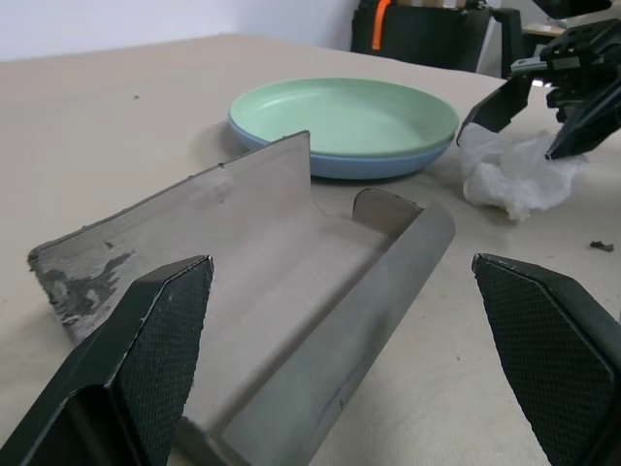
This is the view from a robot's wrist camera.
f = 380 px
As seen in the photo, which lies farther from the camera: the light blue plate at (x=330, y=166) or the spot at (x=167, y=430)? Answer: The light blue plate at (x=330, y=166)
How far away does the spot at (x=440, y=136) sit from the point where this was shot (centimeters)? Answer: 31.3 centimeters
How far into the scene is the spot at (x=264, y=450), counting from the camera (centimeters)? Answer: 10.3 centimeters
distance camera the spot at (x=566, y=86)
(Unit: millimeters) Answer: 261 millimeters
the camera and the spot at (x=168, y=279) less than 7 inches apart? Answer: Yes
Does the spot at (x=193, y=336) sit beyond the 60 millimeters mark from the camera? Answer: Yes
